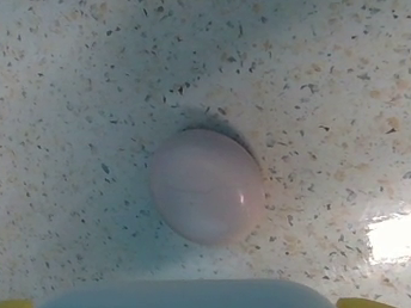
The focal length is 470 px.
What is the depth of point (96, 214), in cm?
24.4
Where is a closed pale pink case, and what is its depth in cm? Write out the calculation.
Pixel: (208, 185)
Edges: (206, 129), (206, 244)
Size in the image = 244 - 129 = 115 px
Real size: about 4.7 cm
Distance from the camera = focal length * real size / size in the image = 470 * 4.7 / 115 = 19.2 cm
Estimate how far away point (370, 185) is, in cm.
16.7
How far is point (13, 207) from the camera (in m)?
0.276
